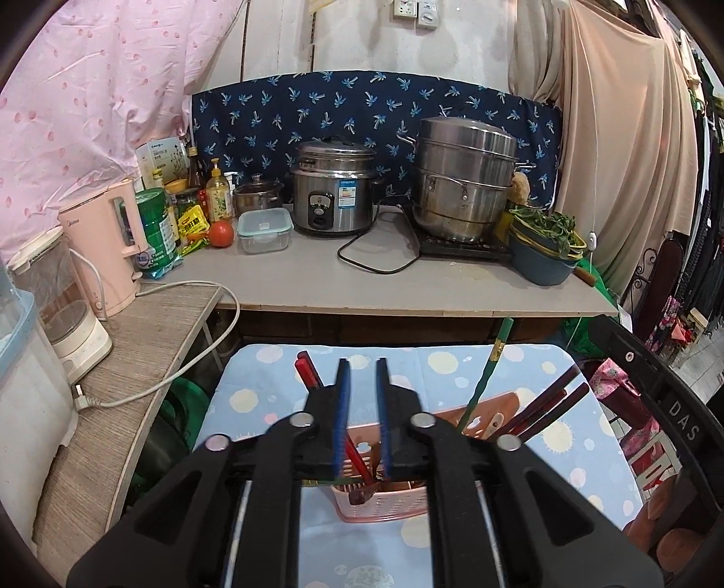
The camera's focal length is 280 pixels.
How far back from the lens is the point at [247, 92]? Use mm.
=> approximately 737 mm
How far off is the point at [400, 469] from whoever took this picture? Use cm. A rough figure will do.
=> approximately 6 cm
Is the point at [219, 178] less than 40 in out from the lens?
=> yes
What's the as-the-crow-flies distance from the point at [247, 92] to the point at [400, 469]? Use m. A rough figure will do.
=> approximately 1.10 m
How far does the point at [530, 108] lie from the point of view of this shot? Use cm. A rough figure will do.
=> approximately 74 cm
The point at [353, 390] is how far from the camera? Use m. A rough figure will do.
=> approximately 0.41 m
